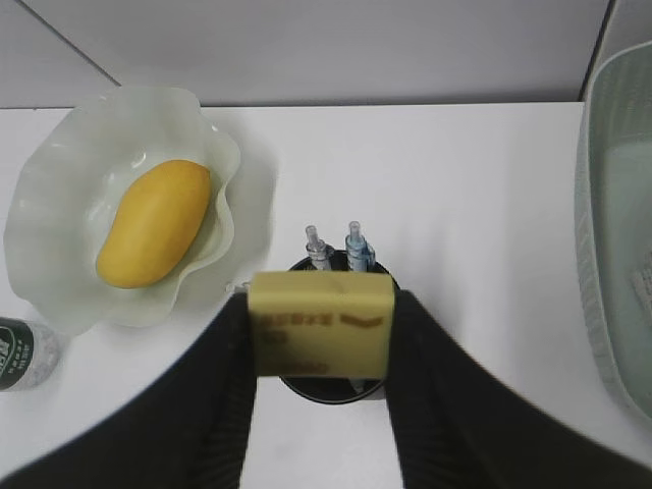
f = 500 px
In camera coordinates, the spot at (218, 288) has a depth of 16.3 inches.
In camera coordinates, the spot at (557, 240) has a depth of 13.5 inches.
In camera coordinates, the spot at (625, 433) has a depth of 11.8 inches.
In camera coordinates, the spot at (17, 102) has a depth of 21.2 inches.
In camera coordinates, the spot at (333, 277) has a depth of 4.4 inches.
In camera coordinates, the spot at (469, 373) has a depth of 3.3 inches.
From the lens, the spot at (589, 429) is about 12.1 inches away.
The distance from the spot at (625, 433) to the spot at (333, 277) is 11.0 inches.
